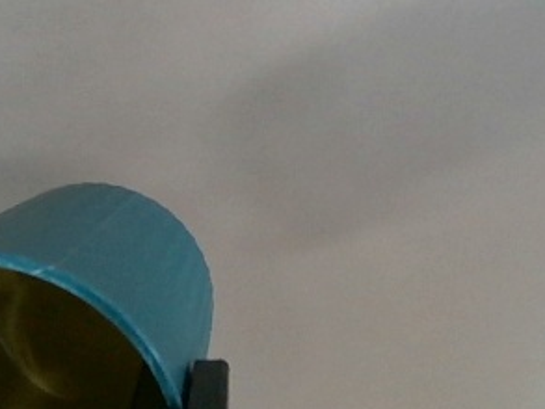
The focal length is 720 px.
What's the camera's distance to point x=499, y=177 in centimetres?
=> 35.1 centimeters
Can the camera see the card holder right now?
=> no
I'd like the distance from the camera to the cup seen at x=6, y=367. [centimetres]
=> 21.0 centimeters
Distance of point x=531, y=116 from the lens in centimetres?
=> 33.9 centimeters
